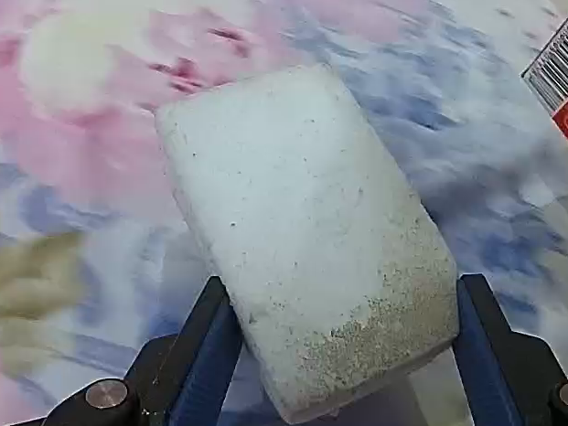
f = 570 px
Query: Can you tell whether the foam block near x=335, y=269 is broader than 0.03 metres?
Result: yes
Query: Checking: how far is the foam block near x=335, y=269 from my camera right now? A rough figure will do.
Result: about 11 centimetres
